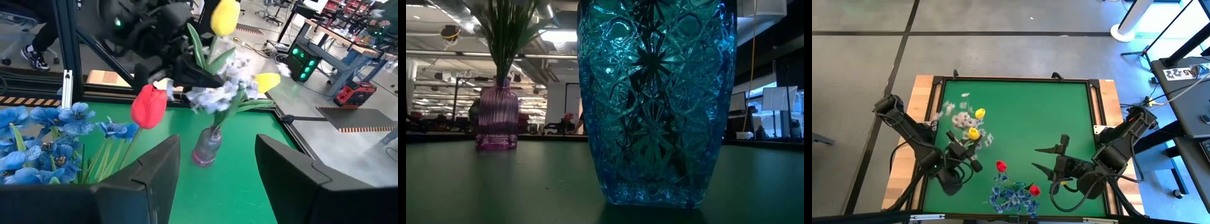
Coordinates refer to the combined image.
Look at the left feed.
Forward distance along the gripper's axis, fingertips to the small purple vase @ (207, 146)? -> 0.344 metres.
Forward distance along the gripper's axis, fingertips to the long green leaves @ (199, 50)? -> 0.228 metres.
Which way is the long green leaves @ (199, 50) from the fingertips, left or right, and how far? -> Left: 0.010 metres.
